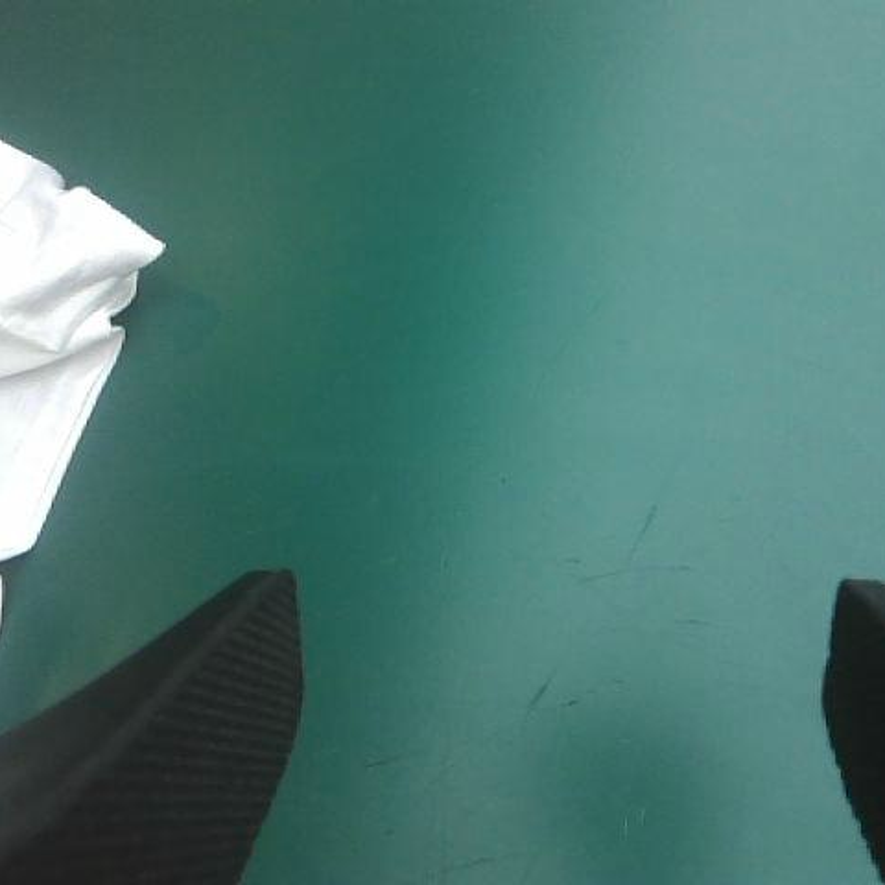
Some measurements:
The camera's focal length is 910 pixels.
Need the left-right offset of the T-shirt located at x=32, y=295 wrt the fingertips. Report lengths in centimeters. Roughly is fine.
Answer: left by 23 cm
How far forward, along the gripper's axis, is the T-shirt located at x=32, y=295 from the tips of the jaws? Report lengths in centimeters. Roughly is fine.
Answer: 29 cm
